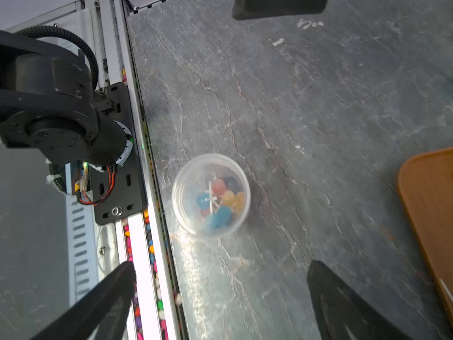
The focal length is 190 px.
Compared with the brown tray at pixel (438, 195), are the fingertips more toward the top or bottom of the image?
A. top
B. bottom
B
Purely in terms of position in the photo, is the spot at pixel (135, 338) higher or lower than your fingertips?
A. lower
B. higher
A
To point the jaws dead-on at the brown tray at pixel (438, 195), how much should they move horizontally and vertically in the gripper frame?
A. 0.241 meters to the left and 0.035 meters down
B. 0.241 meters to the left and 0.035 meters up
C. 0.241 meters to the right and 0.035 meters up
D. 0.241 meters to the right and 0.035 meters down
D
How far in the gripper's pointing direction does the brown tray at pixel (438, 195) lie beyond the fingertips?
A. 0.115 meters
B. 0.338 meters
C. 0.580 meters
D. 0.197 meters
A
